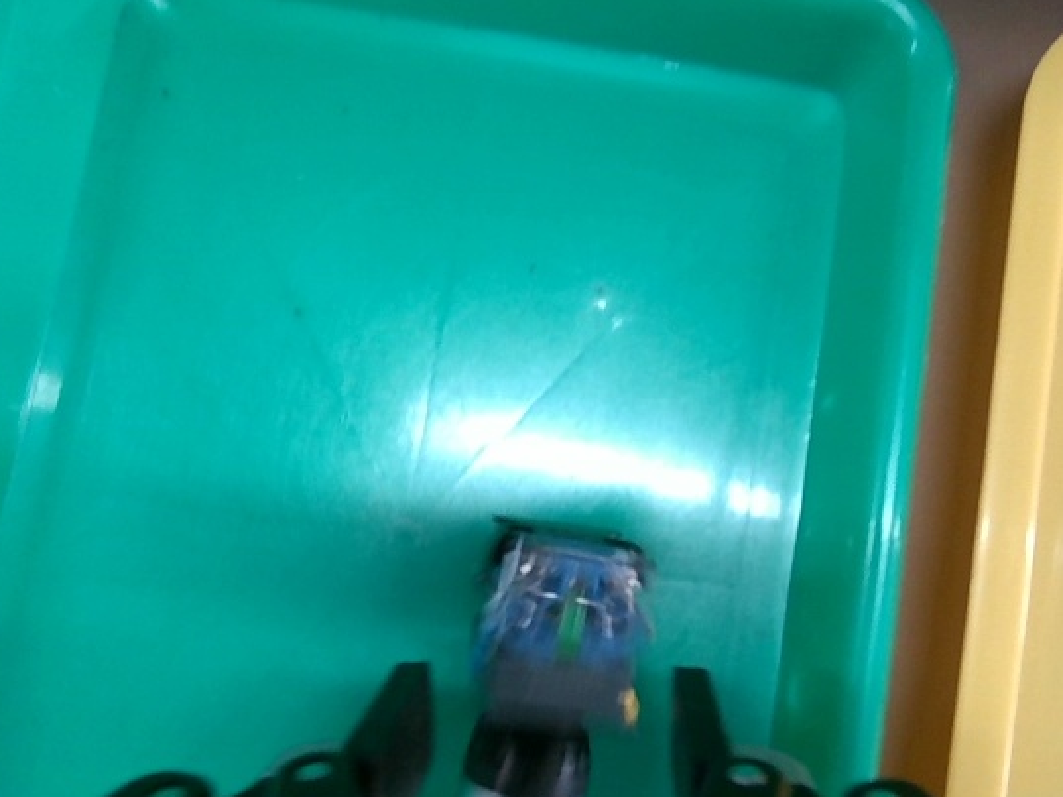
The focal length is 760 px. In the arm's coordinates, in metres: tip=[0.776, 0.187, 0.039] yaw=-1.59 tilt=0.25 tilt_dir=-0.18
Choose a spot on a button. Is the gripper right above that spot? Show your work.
Button: pixel (560, 636)
Spot straight below the gripper: (555, 709)
Error right in the image ≈ 0.001 m
Error up in the image ≈ 0.016 m
Image right, in the arm's axes = (cos(yaw), sin(yaw)) = (cos(-1.59), sin(-1.59)) = (-0.019, -1.000)
Image up, in the arm's axes = (-sin(yaw), cos(yaw)) = (1.000, -0.019)
Move = error right · image right + error up · image up = 0.001 · (-0.019, -1.000) + 0.016 · (1.000, -0.019) = (0.016, -0.001) m
Goal = tip + move = (0.776, 0.187) + (0.016, -0.001) = (0.792, 0.186) m
Distance to move = √(0.016² + (-0.001)²) = 0.016 m
Lined up (within 0.02 m)? 0.016 < 0.02, so yes
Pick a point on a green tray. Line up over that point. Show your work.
Green tray: pixel (268, 254)
Spot straight below the gripper: (555, 709)
Error right in the image ≈ -0.079 m
Error up in the image ≈ 0.115 m
Image right, in the arm's axes = (cos(yaw), sin(yaw)) = (cos(-1.59), sin(-1.59)) = (-0.019, -1.000)
Image up, in the arm's axes = (-sin(yaw), cos(yaw)) = (1.000, -0.019)
Move = error right · image right + error up · image up = -0.079 · (-0.019, -1.000) + 0.115 · (1.000, -0.019) = (0.117, 0.077) m
Goal = tip + move = (0.776, 0.187) + (0.117, 0.077) = (0.893, 0.264) m
Distance to move = √(0.117² + 0.077²) = 0.140 m
Lined up before moving (within 0.02 m)? 0.140 ≥ 0.02, so no
